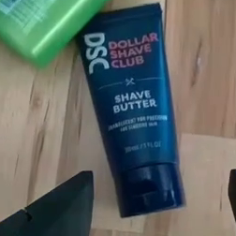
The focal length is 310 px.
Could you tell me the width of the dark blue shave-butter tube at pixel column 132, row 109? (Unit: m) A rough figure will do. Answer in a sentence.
The breadth of the dark blue shave-butter tube at pixel column 132, row 109 is about 0.03m.
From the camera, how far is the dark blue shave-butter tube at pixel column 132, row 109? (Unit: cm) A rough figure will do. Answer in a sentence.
In this image, the depth of the dark blue shave-butter tube at pixel column 132, row 109 is roughly 13cm.
